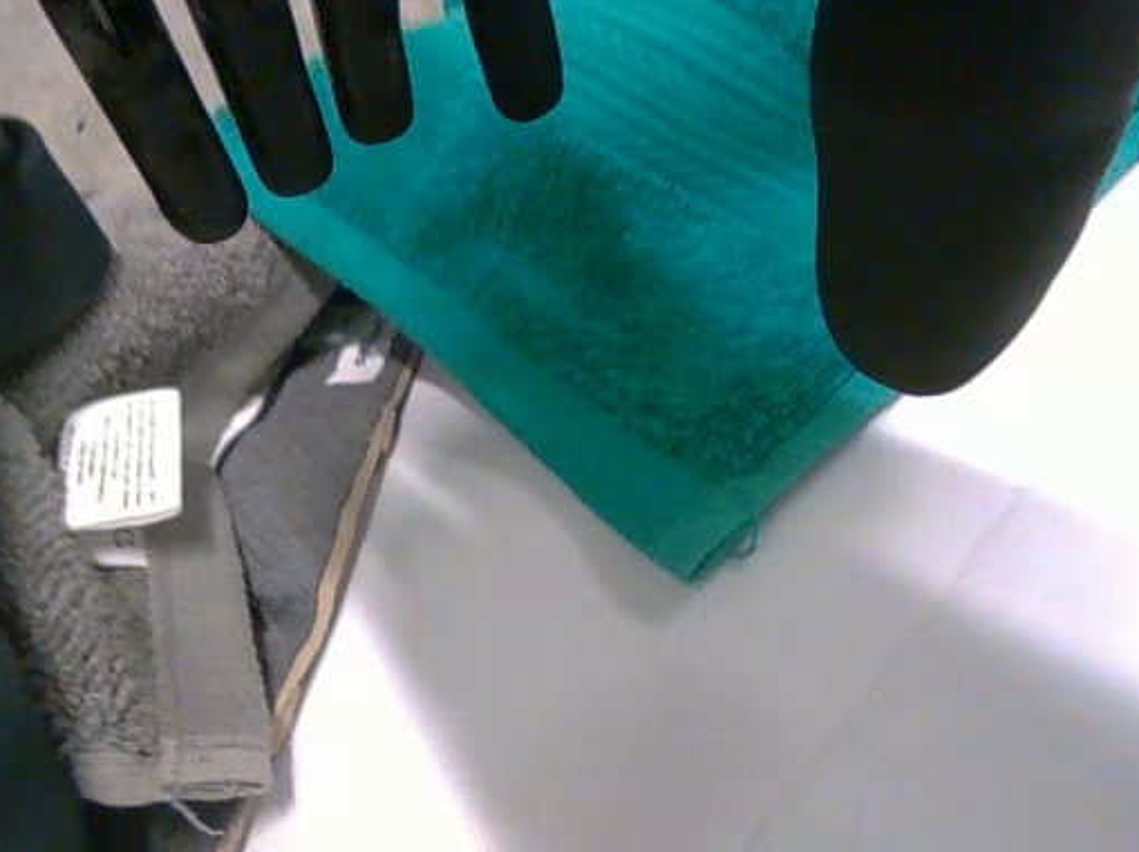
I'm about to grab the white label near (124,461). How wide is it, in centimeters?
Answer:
2.7 centimeters
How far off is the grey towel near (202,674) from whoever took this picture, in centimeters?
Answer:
16.9 centimeters
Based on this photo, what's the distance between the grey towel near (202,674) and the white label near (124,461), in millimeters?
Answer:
51 millimeters
